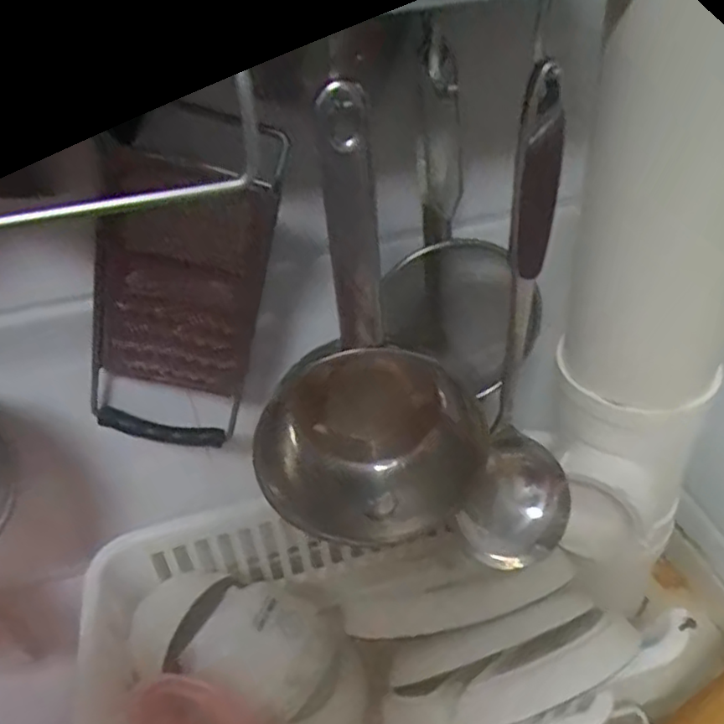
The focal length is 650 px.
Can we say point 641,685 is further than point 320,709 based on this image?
Yes

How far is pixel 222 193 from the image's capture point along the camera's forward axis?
34.8 centimetres

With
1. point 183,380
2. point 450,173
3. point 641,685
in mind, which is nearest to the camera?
point 450,173

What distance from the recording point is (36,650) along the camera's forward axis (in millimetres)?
691

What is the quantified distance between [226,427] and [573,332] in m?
0.278

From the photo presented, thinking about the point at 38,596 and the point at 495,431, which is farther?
the point at 38,596

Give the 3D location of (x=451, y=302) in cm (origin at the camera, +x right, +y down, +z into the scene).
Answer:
(6.7, -4.4, 49.3)

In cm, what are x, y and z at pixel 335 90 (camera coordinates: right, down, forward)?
(-1.3, -13.7, 33.1)

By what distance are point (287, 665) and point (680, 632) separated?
0.285 meters

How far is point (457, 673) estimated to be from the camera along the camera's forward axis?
1.450ft

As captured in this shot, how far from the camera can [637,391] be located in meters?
0.473

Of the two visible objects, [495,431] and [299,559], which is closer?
[495,431]

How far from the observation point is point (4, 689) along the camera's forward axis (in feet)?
2.346

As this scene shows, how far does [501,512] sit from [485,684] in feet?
0.363

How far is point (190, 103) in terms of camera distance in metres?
0.279

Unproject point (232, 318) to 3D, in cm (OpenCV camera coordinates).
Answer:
(-9.0, -3.1, 45.6)

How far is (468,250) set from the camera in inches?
18.59

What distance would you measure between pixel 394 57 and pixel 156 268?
7.78 inches

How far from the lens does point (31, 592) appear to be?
2.088ft

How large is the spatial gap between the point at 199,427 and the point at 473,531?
226mm

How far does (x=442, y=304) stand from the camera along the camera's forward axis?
1.610 feet

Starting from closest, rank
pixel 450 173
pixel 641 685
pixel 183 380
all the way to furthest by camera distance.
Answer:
pixel 450 173
pixel 183 380
pixel 641 685

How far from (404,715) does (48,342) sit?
1.183 ft
